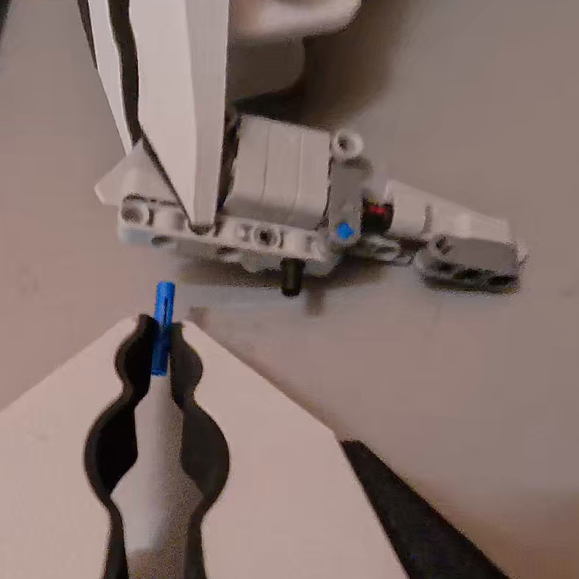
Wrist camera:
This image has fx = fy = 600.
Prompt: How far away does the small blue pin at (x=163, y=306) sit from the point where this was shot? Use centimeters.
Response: The small blue pin at (x=163, y=306) has a depth from the camera of 14.6 cm.

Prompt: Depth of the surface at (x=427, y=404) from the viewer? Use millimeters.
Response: The surface at (x=427, y=404) is at a depth of 154 mm.

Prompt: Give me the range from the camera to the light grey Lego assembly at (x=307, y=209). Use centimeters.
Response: Measured from the camera, the light grey Lego assembly at (x=307, y=209) is 15.0 cm away.

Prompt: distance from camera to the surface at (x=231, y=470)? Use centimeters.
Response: Looking through the camera, the surface at (x=231, y=470) is about 8.7 cm away.

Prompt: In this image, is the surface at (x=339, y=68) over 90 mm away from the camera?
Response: yes

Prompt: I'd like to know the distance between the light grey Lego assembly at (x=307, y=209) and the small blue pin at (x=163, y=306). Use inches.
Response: A straight line from the light grey Lego assembly at (x=307, y=209) to the small blue pin at (x=163, y=306) would be 1.6 in long.

